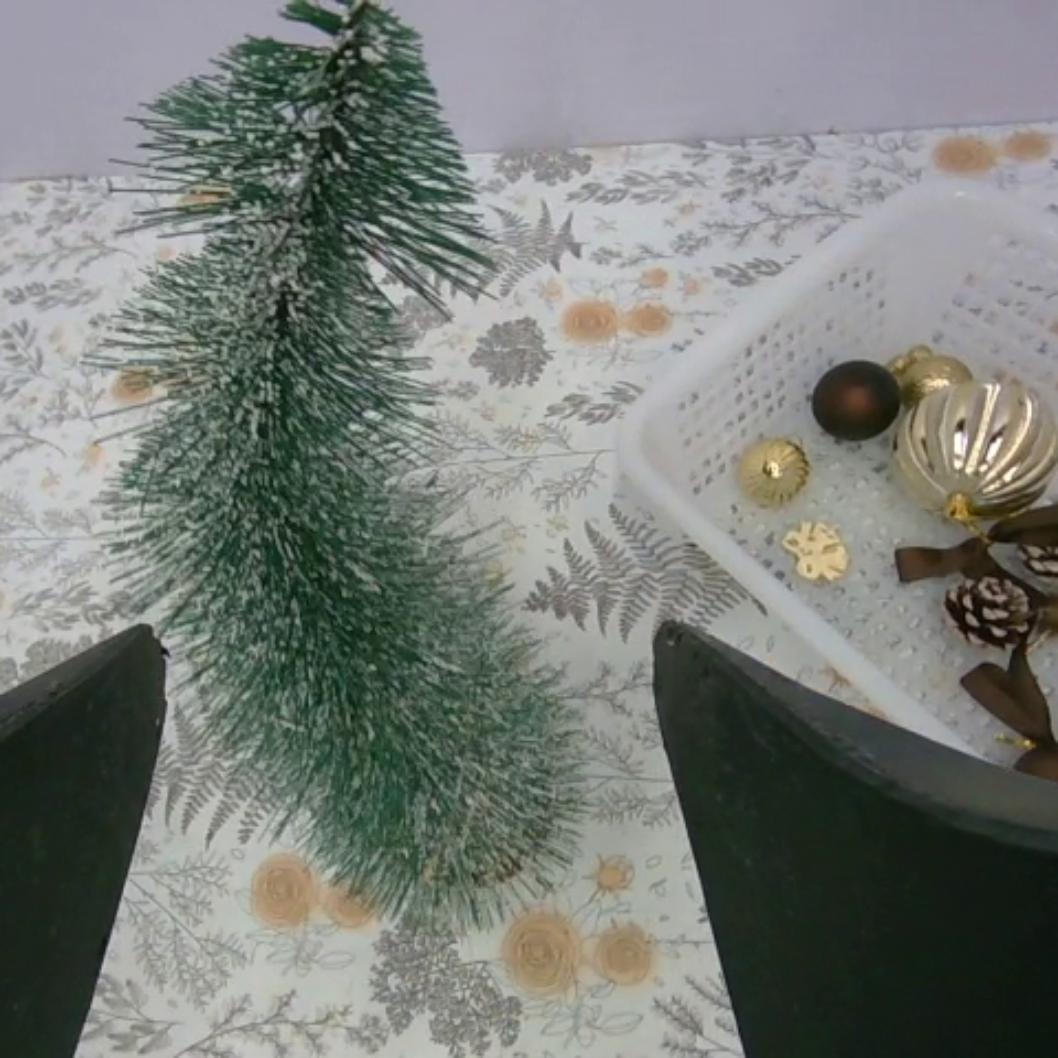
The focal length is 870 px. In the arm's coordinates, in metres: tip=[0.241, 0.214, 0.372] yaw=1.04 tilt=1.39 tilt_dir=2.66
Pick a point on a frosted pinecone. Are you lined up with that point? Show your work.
Frosted pinecone: pixel (990, 611)
Going straight down, the gripper lands at: (591, 899)
Error right in the picture: about 0.215 m
Error up in the picture: about 0.120 m
Picture right, in the arm's axes = (cos(yaw), sin(yaw)) = (cos(1.04), sin(1.04)) = (0.506, 0.862)
Picture up, in the arm's axes = (-sin(yaw), cos(yaw)) = (-0.862, 0.506)
Move = error right * picture right + error up * picture up = 0.215 * (0.506, 0.862) + 0.120 * (-0.862, 0.506) = (0.005, 0.246) m
Goal = tip + move = (0.241, 0.214) + (0.005, 0.246) = (0.246, 0.460) m
Length of the move = sqrt(0.005^2 + 0.246^2) = 0.246 m
Lined up (within 0.02 m)? 0.246 >= 0.02, so no
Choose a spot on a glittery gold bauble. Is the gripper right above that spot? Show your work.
Glittery gold bauble: pixel (774, 468)
Going straight down, the gripper lands at: (591, 899)
Error right in the picture: about 0.133 m
Error up in the picture: about 0.224 m
Picture right, in the arm's axes = (cos(yaw), sin(yaw)) = (cos(1.04), sin(1.04)) = (0.506, 0.862)
Picture up, in the arm's axes = (-sin(yaw), cos(yaw)) = (-0.862, 0.506)
Move = error right * picture right + error up * picture up = 0.133 * (0.506, 0.862) + 0.224 * (-0.862, 0.506) = (-0.126, 0.228) m
Goal = tip + move = (0.241, 0.214) + (-0.126, 0.228) = (0.115, 0.442) m
Length of the move = sqrt((-0.126)^2 + 0.228^2) = 0.260 m
Lined up (within 0.02 m)? 0.260 >= 0.02, so no
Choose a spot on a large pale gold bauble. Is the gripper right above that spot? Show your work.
Large pale gold bauble: pixel (981, 441)
Going straight down, the gripper lands at: (591, 899)
Error right in the picture: about 0.226 m
Error up in the picture: about 0.198 m
Picture right, in the arm's axes = (cos(yaw), sin(yaw)) = (cos(1.04), sin(1.04)) = (0.506, 0.862)
Picture up, in the arm's axes = (-sin(yaw), cos(yaw)) = (-0.862, 0.506)
Move = error right * picture right + error up * picture up = 0.226 * (0.506, 0.862) + 0.198 * (-0.862, 0.506) = (-0.056, 0.295) m
Goal = tip + move = (0.241, 0.214) + (-0.056, 0.295) = (0.185, 0.509) m
Length of the move = sqrt((-0.056)^2 + 0.295^2) = 0.300 m
Lined up (within 0.02 m)? 0.300 >= 0.02, so no
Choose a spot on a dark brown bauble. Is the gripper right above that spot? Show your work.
Dark brown bauble: pixel (858, 395)
Going straight down, the gripper lands at: (591, 899)
Error right in the picture: about 0.184 m
Error up in the picture: about 0.255 m
Picture right, in the arm's axes = (cos(yaw), sin(yaw)) = (cos(1.04), sin(1.04)) = (0.506, 0.862)
Picture up, in the arm's axes = (-sin(yaw), cos(yaw)) = (-0.862, 0.506)
Move = error right * picture right + error up * picture up = 0.184 * (0.506, 0.862) + 0.255 * (-0.862, 0.506) = (-0.127, 0.288) m
Goal = tip + move = (0.241, 0.214) + (-0.127, 0.288) = (0.114, 0.502) m
Length of the move = sqrt((-0.127)^2 + 0.288^2) = 0.315 m
Lined up (within 0.02 m)? 0.315 >= 0.02, so no
